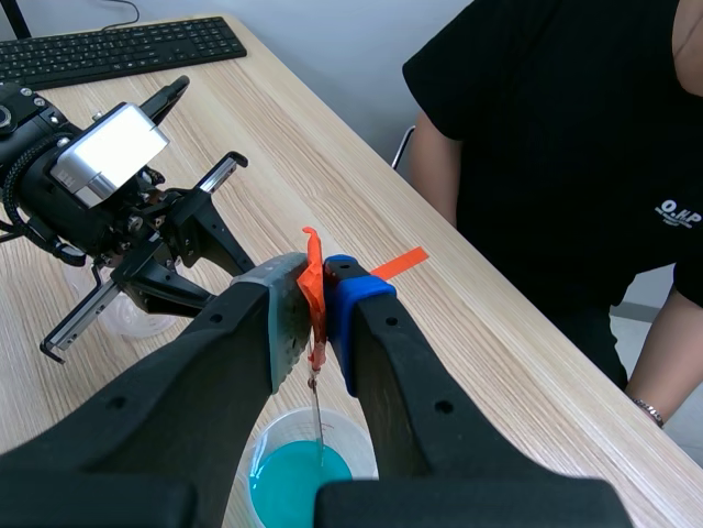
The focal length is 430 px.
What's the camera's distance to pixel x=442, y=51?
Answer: 57.2cm
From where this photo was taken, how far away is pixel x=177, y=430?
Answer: 7.0cm
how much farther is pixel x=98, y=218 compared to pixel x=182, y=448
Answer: 17.7cm
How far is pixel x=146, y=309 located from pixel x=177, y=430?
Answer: 21.9cm
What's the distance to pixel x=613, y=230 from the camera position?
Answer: 56.4cm
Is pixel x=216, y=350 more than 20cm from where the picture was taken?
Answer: No
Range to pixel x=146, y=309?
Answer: 26.4cm
